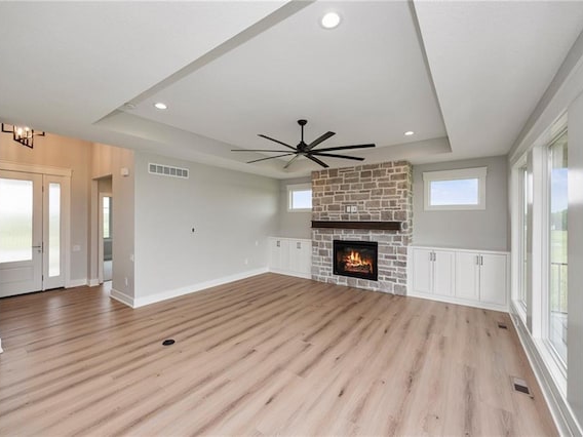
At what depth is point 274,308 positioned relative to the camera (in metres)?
4.44

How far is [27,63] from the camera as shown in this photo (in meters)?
1.98

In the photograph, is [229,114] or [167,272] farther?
[167,272]

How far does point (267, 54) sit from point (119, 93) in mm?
1492

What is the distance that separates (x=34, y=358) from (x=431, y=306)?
5537 mm

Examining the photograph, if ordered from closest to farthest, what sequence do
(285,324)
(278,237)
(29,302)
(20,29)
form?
(20,29), (285,324), (29,302), (278,237)

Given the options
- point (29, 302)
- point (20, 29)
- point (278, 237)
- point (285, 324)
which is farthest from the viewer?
point (278, 237)

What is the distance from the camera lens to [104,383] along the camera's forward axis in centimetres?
239

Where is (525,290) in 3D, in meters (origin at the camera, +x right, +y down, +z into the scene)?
(3.38, 1.05, 3.84)

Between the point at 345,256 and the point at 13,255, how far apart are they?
664cm

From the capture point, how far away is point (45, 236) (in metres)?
5.30

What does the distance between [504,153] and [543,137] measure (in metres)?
2.30

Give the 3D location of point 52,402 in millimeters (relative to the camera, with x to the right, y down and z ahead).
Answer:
(-1965, 1516, 2134)

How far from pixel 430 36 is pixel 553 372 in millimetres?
2859

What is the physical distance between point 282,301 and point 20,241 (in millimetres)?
5178

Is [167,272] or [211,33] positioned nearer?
[211,33]

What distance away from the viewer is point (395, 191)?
533 centimetres

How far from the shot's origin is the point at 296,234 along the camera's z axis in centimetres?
745

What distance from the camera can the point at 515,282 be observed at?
13.5 ft

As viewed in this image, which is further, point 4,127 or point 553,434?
point 4,127

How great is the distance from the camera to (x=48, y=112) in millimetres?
2880

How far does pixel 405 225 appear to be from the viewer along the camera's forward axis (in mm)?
5268

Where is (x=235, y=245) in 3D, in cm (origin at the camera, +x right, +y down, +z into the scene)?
(-137, 66, 636)
